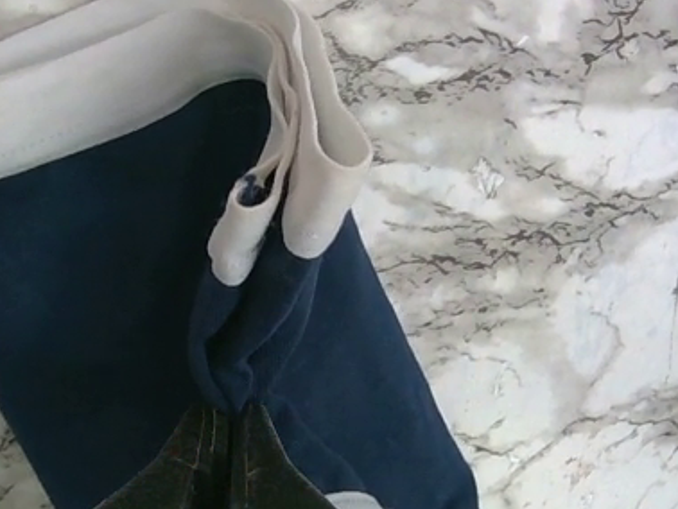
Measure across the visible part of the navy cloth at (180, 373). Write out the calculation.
True size: about 9.5 cm
Edge pixels: (23, 447), (377, 282)
Apparent size = sqrt((377 - 23)^2 + (447 - 282)^2) = 391 px
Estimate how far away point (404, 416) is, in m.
0.197
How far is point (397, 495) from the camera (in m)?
0.207
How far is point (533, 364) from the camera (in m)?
0.224
